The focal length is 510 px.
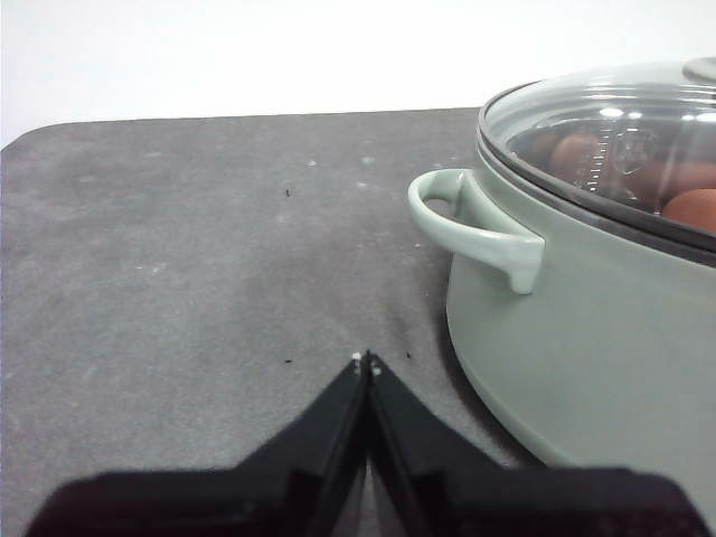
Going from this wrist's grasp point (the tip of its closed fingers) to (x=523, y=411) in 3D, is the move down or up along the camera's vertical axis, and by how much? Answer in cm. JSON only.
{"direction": "down", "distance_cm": 3.5}

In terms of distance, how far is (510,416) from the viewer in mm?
231

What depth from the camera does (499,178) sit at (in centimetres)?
20.7

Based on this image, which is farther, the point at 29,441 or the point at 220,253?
the point at 220,253

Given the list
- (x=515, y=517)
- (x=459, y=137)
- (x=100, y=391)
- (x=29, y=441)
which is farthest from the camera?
(x=459, y=137)

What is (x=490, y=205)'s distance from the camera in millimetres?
209

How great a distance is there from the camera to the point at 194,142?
632 mm

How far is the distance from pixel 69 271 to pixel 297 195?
8.14 inches

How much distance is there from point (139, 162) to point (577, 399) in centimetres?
53.9

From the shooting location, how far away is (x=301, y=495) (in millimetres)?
62

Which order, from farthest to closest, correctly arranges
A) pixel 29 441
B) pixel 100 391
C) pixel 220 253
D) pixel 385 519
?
pixel 220 253
pixel 100 391
pixel 29 441
pixel 385 519

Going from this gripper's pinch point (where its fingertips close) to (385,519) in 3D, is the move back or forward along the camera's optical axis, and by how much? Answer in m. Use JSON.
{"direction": "back", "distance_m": 0.033}

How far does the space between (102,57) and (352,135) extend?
0.353 metres

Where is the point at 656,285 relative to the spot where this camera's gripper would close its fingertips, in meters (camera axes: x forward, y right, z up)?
(0.021, 0.087, 0.022)

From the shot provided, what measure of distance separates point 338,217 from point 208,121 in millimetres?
354

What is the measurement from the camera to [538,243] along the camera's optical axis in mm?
182

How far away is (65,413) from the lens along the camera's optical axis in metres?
0.269

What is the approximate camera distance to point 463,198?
9.21 inches

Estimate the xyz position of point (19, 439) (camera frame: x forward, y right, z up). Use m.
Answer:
(0.256, -0.174, -0.086)

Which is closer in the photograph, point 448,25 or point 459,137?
point 459,137

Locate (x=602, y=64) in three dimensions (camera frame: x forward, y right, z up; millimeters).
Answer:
(764, 353, 307)

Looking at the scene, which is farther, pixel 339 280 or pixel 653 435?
pixel 339 280

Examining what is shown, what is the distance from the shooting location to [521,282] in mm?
192

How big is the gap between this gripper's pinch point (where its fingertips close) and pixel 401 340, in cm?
18.6

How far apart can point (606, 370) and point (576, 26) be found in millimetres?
702

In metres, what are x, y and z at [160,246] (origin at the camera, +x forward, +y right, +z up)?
(0.417, -0.169, 0.018)

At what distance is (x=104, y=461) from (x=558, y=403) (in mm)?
210
